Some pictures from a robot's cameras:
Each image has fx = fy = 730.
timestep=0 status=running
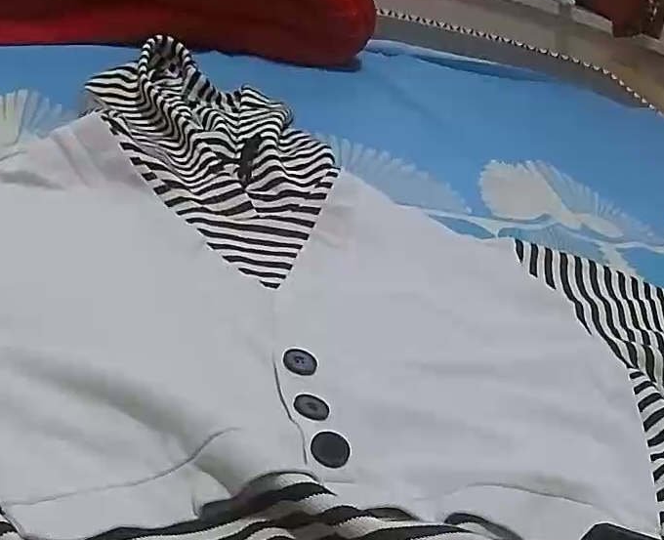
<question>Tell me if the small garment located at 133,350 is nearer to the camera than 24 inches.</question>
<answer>Yes</answer>
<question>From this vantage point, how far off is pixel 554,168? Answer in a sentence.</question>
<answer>In camera coordinates, pixel 554,168 has a depth of 35.8 inches.</answer>
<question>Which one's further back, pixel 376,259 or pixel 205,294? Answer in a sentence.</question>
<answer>In terms of distance to the camera, between pixel 376,259 and pixel 205,294 the larger belongs to pixel 376,259.</answer>
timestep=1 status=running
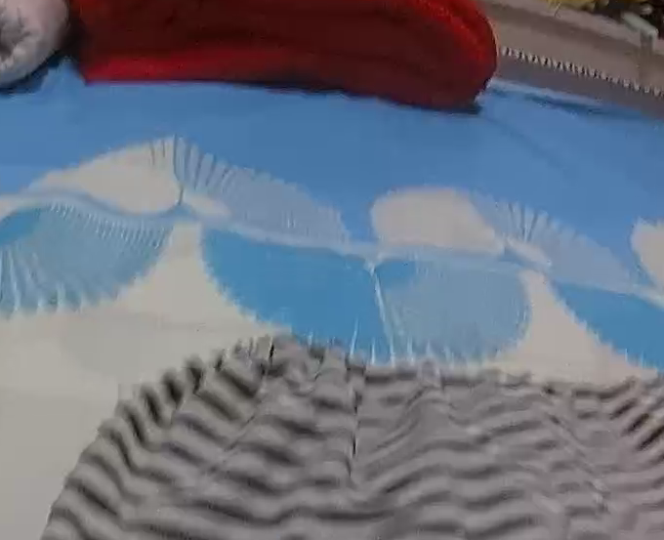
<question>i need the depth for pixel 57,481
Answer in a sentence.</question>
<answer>The camera sees pixel 57,481 at a depth of 12.5 inches.</answer>
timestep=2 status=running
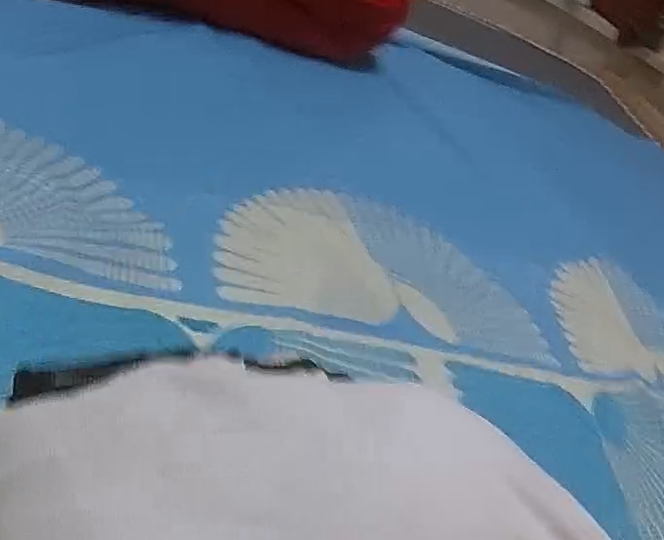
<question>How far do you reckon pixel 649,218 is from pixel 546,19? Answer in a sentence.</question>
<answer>The distance separating pixel 649,218 and pixel 546,19 is roughly 26.0 inches.</answer>
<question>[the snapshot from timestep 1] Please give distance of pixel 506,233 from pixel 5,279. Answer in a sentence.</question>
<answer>A string stretched from pixel 506,233 to pixel 5,279 would measure 17.9 inches.</answer>
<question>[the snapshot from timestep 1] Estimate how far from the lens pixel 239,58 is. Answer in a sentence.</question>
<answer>The range from the camera to pixel 239,58 is 35.8 inches.</answer>
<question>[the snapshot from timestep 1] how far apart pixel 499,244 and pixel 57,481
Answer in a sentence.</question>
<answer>The distance separating pixel 499,244 and pixel 57,481 is roughly 18.4 inches.</answer>
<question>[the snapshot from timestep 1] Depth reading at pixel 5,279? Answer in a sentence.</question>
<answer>Pixel 5,279 is at a depth of 17.8 inches.</answer>
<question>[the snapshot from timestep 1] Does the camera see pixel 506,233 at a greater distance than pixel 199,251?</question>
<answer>Yes</answer>
